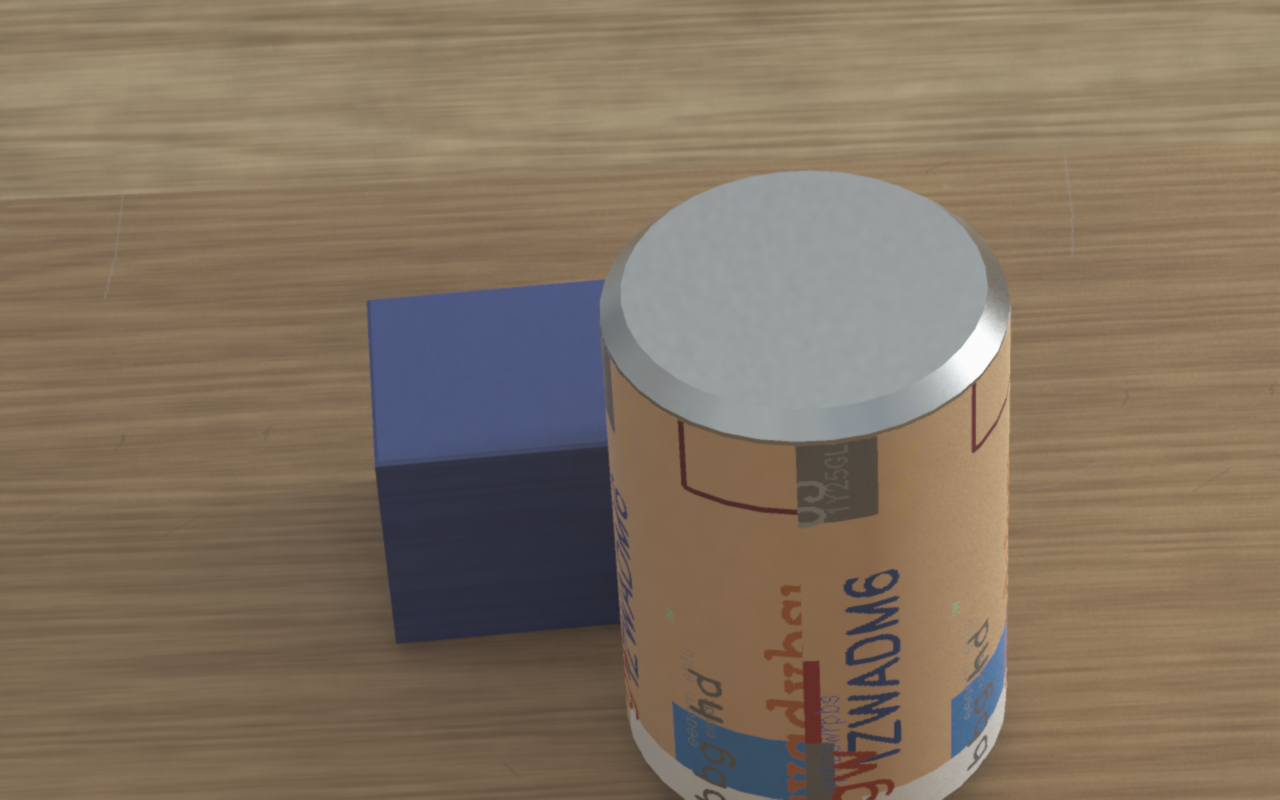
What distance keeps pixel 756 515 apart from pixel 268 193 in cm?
24.7

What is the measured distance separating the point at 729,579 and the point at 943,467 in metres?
0.044

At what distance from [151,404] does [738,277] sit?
194 mm

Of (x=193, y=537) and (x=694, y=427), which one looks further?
(x=193, y=537)

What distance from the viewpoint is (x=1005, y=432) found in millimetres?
795

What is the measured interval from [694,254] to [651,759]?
107 mm

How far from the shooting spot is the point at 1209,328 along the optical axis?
36.89 inches

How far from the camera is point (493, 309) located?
0.876 metres

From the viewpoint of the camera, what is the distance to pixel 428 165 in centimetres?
208.2

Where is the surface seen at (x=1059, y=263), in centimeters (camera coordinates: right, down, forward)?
(9.2, -3.0, 95.5)

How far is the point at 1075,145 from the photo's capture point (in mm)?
2070

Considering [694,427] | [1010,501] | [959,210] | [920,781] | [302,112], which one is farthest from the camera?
[302,112]

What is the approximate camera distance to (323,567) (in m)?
0.895

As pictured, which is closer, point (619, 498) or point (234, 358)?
point (619, 498)

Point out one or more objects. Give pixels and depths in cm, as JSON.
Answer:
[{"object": "can", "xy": [810, 490], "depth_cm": 76.7}]

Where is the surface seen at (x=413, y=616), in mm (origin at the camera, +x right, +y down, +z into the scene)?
(-45, 43, 872)

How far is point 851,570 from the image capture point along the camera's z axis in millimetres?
781

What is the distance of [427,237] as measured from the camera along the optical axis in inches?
38.28
